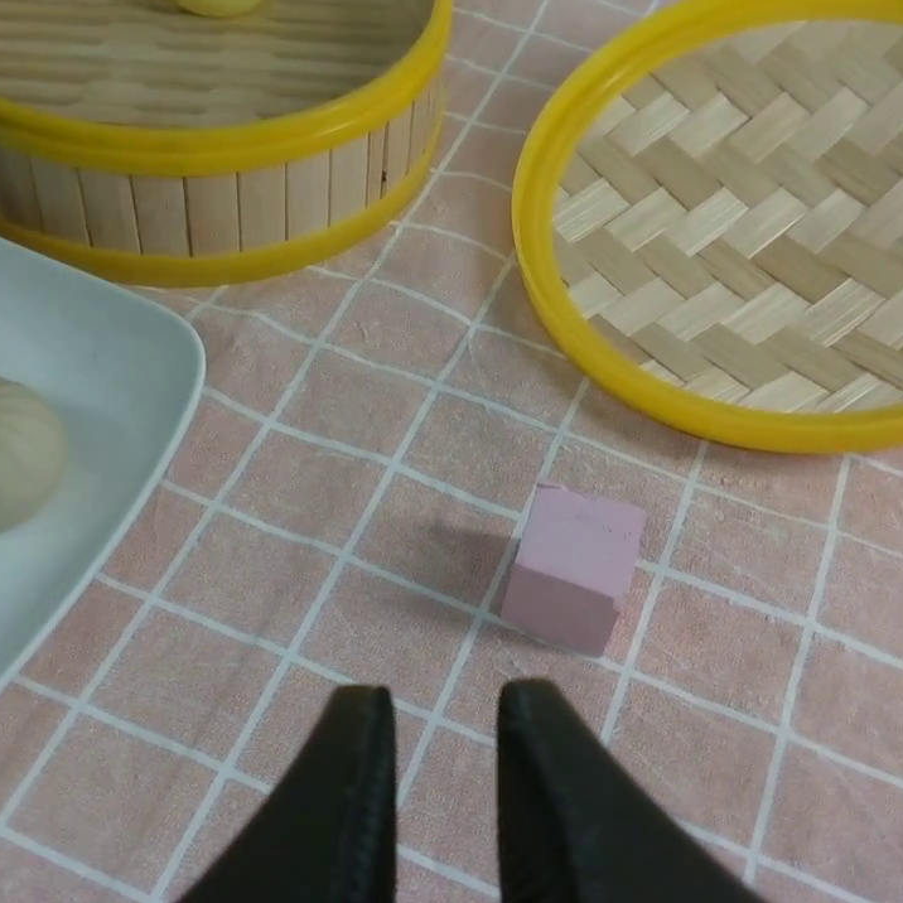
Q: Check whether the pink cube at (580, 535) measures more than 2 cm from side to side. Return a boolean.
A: true
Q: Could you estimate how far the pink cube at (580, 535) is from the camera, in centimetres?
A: The depth is 34.4 cm.
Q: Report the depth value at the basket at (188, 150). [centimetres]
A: Looks like 40.2 cm.
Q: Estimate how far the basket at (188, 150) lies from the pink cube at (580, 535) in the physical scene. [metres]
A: Straight line: 0.193 m.
